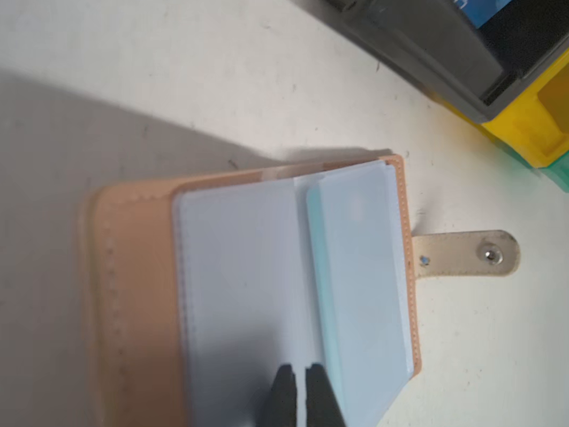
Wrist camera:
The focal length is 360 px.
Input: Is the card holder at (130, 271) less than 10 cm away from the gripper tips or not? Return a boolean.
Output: true
